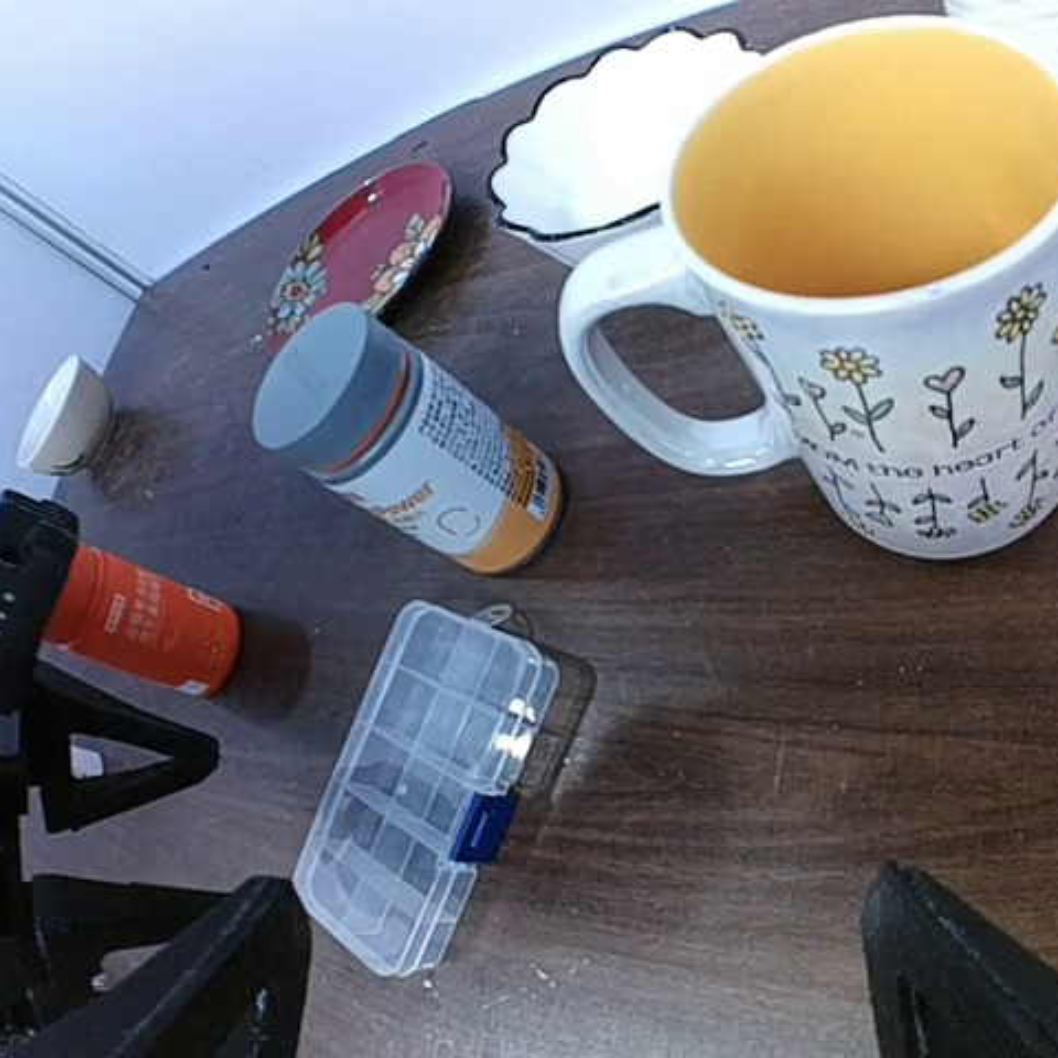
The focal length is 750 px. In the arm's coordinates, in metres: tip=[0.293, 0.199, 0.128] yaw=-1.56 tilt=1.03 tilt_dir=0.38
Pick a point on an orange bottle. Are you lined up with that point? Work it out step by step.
Orange bottle: pixel (124, 616)
Spot straight below the gripper: (808, 902)
Offset right in the image ~ -0.270 m
Offset up in the image ~ 0.116 m
Image right, in the arm's axes = (cos(yaw), sin(yaw)) = (cos(-1.56), sin(-1.56)) = (0.011, -1.000)
Image up, in the arm's axes = (-sin(yaw), cos(yaw)) = (1.000, 0.011)
Move = offset right * image right + offset up * image up = -0.270 * (0.011, -1.000) + 0.116 * (1.000, 0.011) = (0.113, 0.271) m
Target = tip + move = (0.293, 0.199) + (0.113, 0.271) = (0.406, 0.470) m
Length of the move = sqrt(0.113**2 + 0.271**2) = 0.294 m
Lined up (within 0.02 m)? 0.294 >= 0.02, so no
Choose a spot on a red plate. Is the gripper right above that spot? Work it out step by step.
Red plate: pixel (373, 241)
Spot straight below the gripper: (808, 902)
Offset right in the image ~ -0.204 m
Offset up in the image ~ 0.374 m
Image right, in the arm's axes = (cos(yaw), sin(yaw)) = (cos(-1.56), sin(-1.56)) = (0.011, -1.000)
Image up, in the arm's axes = (-sin(yaw), cos(yaw)) = (1.000, 0.011)
Move = offset right * image right + offset up * image up = -0.204 * (0.011, -1.000) + 0.374 * (1.000, 0.011) = (0.372, 0.208) m
Target = tip + move = (0.293, 0.199) + (0.372, 0.208) = (0.665, 0.407) m
Length of the move = sqrt(0.372**2 + 0.208**2) = 0.426 m
Lined up (within 0.02 m)? 0.426 >= 0.02, so no
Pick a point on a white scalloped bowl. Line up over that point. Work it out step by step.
White scalloped bowl: pixel (578, 181)
Spot straight below the gripper: (808, 902)
Offset right in the image ~ -0.055 m
Offset up in the image ~ 0.320 m
Image right, in the arm's axes = (cos(yaw), sin(yaw)) = (cos(-1.56), sin(-1.56)) = (0.011, -1.000)
Image up, in the arm's axes = (-sin(yaw), cos(yaw)) = (1.000, 0.011)
Move = offset right * image right + offset up * image up = -0.055 * (0.011, -1.000) + 0.320 * (1.000, 0.011) = (0.319, 0.059) m
Target = tip + move = (0.293, 0.199) + (0.319, 0.059) = (0.612, 0.258) m
Length of the move = sqrt(0.319**2 + 0.059**2) = 0.324 m
Lined up before the move (within 0.02 m)? 0.324 >= 0.02, so no
